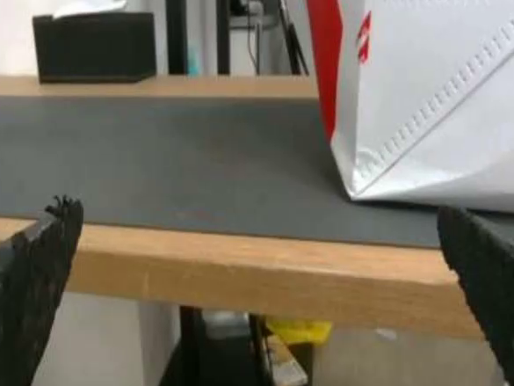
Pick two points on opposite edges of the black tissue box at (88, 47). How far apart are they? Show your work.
Actual size ≈ 22.3 cm
Opposite edges: (36, 50), (155, 45)
Apparent size = √((155 - 36)² + (50 - 45)²) = 119 px
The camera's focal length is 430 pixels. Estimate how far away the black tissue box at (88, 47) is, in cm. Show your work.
Distance from the camera = focal length · actual size / apparent size = 430 · 22.3 / 119 = 80.6 cm
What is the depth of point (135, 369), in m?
1.143
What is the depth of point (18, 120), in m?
0.516
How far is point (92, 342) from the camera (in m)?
1.169
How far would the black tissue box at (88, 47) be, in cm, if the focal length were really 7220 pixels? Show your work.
Distance from the camera = focal length · actual size / apparent size = 7220 · 22.3 / 119 = 1353.0 cm
